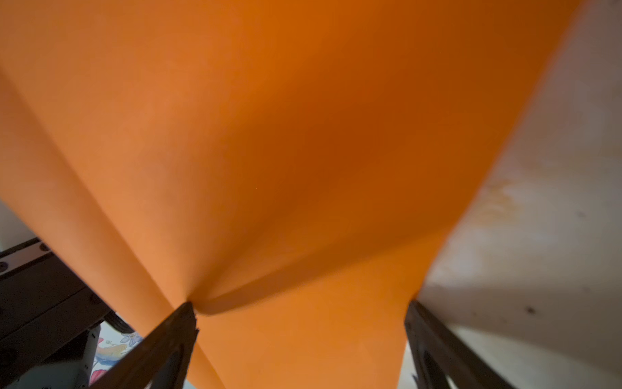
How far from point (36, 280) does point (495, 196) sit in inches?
8.83

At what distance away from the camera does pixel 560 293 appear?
6.2 cm

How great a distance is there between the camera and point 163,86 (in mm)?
54

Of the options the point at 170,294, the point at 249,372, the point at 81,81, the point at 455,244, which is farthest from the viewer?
the point at 249,372

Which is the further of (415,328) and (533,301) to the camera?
(415,328)

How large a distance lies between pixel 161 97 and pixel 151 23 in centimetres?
1.5

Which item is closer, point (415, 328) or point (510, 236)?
point (510, 236)

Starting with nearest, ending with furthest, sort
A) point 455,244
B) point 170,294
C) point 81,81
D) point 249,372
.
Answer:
point 81,81 → point 455,244 → point 170,294 → point 249,372

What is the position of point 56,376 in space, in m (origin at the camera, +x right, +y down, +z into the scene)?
(-0.189, 0.126, 0.163)

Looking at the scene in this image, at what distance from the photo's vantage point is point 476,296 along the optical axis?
77 millimetres

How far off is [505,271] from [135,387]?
110mm

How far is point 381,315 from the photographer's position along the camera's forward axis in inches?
4.03

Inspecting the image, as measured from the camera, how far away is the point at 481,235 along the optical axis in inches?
2.93

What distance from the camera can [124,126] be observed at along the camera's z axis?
0.058 meters

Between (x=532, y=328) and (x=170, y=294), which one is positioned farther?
(x=170, y=294)

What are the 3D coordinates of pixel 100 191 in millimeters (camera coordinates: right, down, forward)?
(-66, -1, 68)

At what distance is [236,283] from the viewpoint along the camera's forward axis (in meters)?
0.098

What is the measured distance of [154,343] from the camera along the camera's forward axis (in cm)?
7.0

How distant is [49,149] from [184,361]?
0.080m

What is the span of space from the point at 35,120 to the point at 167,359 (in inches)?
3.07

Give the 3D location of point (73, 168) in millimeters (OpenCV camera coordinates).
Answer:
(-70, -7, 64)

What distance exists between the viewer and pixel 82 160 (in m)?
0.063
